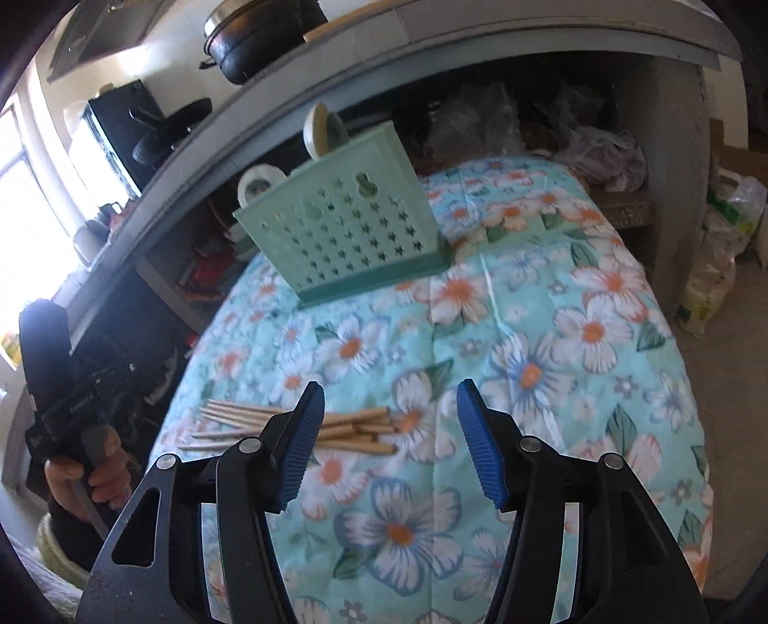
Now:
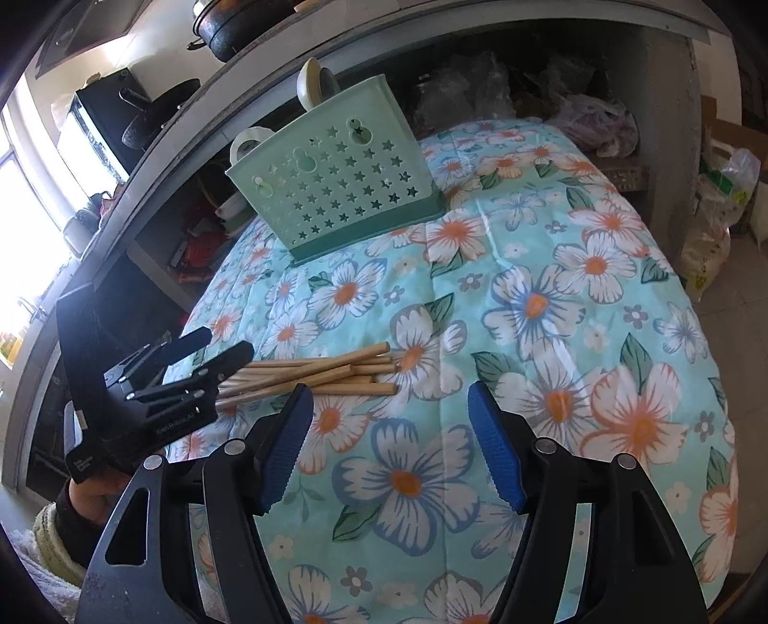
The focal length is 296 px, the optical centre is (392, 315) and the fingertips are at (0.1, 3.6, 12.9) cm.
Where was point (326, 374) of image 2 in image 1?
[330, 430]
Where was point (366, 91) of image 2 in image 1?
[372, 144]
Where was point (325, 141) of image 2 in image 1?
[332, 192]
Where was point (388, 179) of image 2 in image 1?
[393, 233]
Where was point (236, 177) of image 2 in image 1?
[244, 221]
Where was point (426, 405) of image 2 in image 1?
[420, 468]
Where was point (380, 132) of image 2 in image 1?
[387, 185]
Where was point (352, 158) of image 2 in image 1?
[359, 210]
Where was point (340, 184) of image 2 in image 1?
[346, 235]
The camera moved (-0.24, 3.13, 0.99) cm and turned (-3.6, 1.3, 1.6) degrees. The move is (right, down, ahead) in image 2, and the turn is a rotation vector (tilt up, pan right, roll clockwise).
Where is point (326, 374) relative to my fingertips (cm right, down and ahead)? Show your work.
Match in image 1: (330, 430)
Lens distortion: too large to triangulate
Depth by eye ≈ 18.8 cm
Right of the camera ≈ -4.3 cm
Down from the camera ≈ 3.9 cm
Offset = (right, down, depth) − fingertips = (-4.3, 3.9, 18.8) − (0.1, 3.6, 12.9) = (-4.4, 0.3, 5.9) cm
Between the fingers? no
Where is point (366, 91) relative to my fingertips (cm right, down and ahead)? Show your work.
Match in image 1: (372, 144)
Lens distortion: too large to triangulate
Depth by eye ≈ 18.0 cm
Right of the camera ≈ -2.1 cm
Down from the camera ≈ -17.3 cm
Offset = (right, down, depth) − fingertips = (-2.1, -17.3, 18.0) − (0.1, 3.6, 12.9) = (-2.2, -20.9, 5.1) cm
Between the fingers? no
